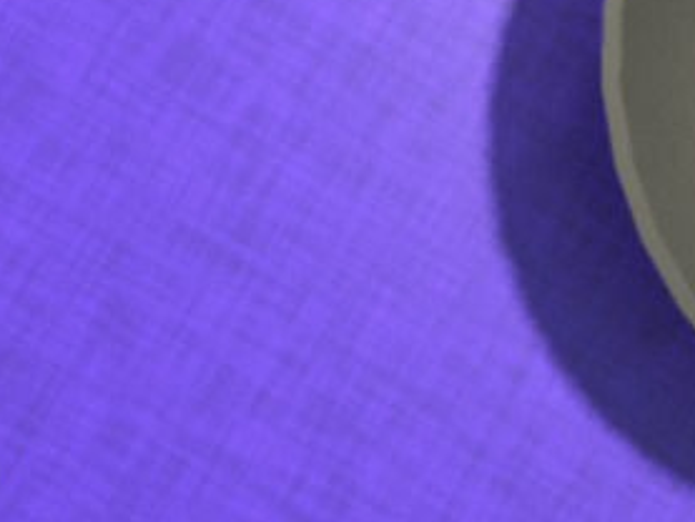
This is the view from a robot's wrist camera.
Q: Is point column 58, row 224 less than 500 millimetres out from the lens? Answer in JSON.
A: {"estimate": true}
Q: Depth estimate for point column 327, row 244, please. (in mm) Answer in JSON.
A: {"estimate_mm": 234}
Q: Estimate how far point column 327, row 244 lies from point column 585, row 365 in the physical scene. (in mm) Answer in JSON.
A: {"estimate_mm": 54}
